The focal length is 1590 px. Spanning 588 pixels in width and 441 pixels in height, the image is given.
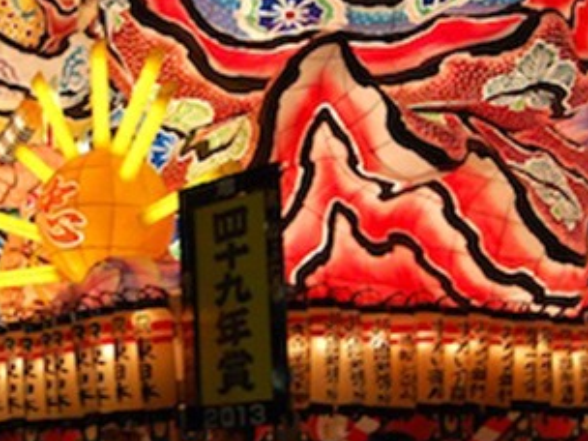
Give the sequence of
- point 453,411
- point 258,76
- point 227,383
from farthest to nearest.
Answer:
1. point 258,76
2. point 453,411
3. point 227,383

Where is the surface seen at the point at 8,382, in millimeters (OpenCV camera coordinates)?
(-1904, 1077, 10578)

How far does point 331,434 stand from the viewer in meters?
10.7

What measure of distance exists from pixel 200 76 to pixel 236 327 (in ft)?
12.5

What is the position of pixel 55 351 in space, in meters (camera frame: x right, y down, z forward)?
(-1.51, 0.83, 10.05)

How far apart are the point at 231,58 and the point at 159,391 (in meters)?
3.52

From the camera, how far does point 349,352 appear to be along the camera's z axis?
31.3 ft

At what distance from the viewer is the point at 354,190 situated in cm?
1063

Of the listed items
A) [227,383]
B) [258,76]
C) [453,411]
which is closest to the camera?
[227,383]

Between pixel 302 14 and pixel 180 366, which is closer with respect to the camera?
pixel 180 366

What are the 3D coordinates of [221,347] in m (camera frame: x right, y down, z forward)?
(-0.39, 0.68, 8.62)

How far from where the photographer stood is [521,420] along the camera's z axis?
1115cm

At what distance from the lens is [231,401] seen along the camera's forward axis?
850 cm

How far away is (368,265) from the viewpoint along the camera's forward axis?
34.6ft

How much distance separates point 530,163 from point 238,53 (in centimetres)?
232

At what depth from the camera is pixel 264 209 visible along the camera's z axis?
27.5 feet

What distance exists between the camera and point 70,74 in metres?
13.5

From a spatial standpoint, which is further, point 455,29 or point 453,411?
point 455,29

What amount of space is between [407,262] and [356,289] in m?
0.57

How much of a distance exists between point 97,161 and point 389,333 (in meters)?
2.60

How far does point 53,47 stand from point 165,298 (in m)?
4.91

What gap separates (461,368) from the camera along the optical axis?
1006 centimetres

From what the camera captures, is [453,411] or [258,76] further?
[258,76]
